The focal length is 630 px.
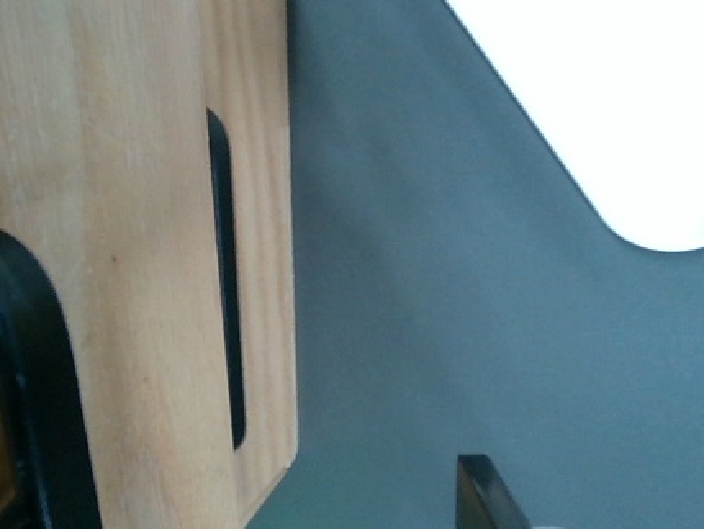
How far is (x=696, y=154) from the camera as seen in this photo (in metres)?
0.299

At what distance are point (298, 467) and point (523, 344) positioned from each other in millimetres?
194

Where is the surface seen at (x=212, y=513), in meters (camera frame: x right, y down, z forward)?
(-0.051, 0.090, 0.227)

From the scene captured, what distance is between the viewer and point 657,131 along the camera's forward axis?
0.301 metres

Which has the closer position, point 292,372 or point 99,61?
point 99,61

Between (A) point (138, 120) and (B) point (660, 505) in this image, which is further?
(B) point (660, 505)

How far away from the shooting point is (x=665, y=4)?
0.284 meters

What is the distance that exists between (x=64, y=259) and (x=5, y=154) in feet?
0.098

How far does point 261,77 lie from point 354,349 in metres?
0.179

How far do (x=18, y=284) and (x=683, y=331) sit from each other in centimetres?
31.6

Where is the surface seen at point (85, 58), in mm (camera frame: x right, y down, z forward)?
(-67, -52, 152)

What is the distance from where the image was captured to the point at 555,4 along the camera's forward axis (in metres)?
0.299

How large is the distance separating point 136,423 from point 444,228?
0.220 meters

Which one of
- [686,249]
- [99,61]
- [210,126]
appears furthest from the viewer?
[686,249]

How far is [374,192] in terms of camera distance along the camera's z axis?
0.368 metres

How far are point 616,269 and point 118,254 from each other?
255 millimetres

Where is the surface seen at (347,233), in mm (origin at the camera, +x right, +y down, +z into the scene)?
(-3, -19, 383)

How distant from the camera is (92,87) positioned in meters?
0.155

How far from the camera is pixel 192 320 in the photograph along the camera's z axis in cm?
20.6

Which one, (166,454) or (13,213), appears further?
(166,454)

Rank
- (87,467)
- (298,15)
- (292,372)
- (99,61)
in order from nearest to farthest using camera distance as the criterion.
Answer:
(87,467) < (99,61) < (298,15) < (292,372)

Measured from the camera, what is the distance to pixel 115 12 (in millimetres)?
160

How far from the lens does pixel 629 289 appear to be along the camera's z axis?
1.085ft
